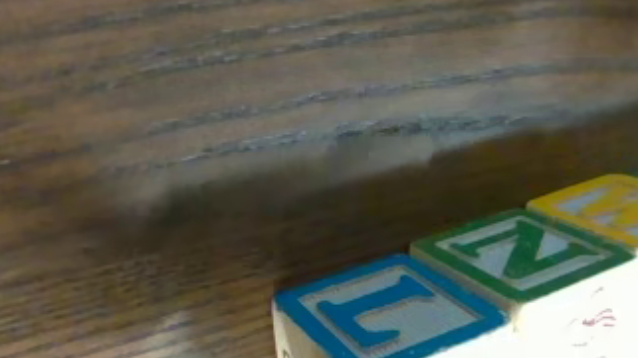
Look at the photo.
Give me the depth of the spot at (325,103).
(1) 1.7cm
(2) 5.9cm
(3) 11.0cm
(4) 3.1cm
(3) 11.0cm
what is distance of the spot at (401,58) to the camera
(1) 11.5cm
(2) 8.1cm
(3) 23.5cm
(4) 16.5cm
(1) 11.5cm
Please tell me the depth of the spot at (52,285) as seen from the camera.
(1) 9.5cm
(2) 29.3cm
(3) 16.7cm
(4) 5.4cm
(1) 9.5cm
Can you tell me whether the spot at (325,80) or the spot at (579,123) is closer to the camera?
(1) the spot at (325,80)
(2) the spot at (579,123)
(1) the spot at (325,80)
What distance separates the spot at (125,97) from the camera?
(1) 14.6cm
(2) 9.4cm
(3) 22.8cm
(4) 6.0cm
(2) 9.4cm
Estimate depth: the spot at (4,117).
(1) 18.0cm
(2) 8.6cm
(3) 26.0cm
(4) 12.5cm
(2) 8.6cm
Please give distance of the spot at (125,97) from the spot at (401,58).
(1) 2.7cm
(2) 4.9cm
(2) 4.9cm
